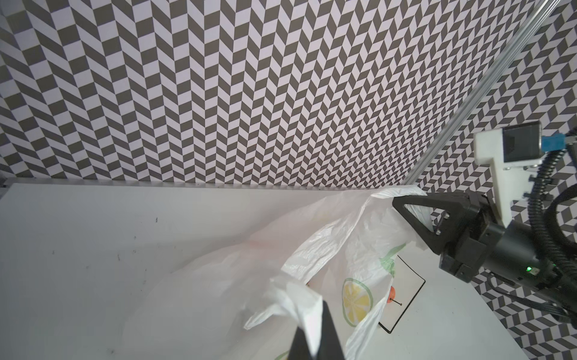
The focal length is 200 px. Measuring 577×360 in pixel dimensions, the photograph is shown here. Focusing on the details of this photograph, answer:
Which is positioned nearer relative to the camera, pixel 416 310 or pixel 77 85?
pixel 77 85

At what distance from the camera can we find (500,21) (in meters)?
0.552

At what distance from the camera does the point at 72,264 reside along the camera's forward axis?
34.7 cm

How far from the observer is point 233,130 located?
0.506 meters

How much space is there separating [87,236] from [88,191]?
11.3 cm

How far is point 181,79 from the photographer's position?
0.403 m

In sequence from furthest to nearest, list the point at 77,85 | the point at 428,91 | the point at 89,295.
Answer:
the point at 428,91
the point at 77,85
the point at 89,295

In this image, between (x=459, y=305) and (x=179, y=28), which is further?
(x=459, y=305)

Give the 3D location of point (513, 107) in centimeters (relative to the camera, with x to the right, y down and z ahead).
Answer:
(62.8, -25.0, 61.6)

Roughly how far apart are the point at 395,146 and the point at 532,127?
0.576 m

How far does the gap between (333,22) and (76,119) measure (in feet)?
1.786

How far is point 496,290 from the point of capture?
633 mm

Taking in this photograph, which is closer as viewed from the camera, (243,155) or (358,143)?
(243,155)

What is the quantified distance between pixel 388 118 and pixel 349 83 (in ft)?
0.641

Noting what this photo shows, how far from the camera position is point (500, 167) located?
0.197 metres

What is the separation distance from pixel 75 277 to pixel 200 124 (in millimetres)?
340

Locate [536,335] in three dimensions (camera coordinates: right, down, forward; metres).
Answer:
(0.641, 0.371, 0.559)

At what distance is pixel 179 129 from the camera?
1.518ft

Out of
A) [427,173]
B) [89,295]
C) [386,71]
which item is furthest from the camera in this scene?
[427,173]

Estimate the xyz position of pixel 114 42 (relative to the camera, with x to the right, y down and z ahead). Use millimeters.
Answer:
(-326, -240, 343)

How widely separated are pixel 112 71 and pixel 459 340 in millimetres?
917

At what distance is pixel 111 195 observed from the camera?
0.449 m

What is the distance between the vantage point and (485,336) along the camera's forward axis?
0.531 metres
